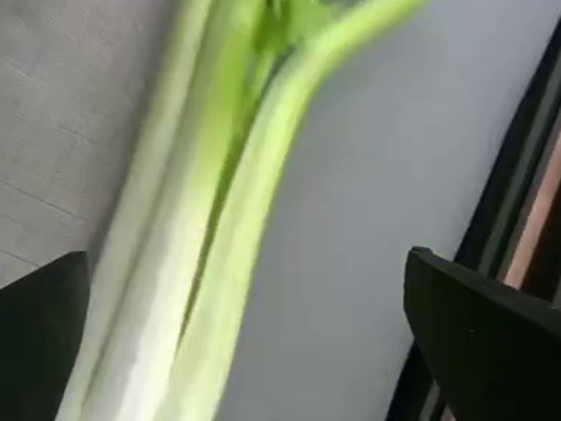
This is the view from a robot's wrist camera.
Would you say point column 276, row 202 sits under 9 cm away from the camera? No
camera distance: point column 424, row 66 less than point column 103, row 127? No
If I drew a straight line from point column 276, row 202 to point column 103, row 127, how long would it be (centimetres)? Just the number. 8.3
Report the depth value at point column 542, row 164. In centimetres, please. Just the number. 26.8
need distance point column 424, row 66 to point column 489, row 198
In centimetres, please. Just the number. 7.7
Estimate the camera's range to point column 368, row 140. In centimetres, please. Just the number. 23.7
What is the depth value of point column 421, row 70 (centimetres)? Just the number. 24.8
